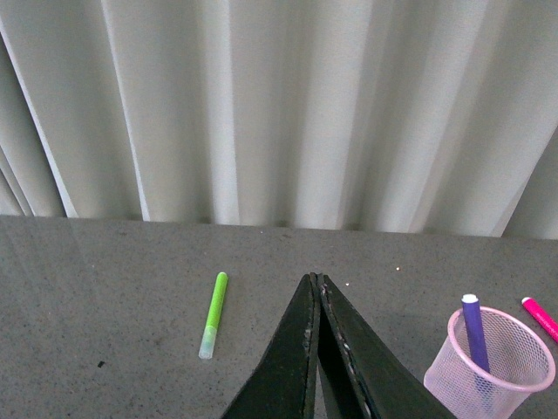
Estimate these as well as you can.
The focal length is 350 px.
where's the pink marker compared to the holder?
next to it, on the right
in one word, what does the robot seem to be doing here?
tidying
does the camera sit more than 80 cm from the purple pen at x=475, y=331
No
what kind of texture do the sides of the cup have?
a fine mesh
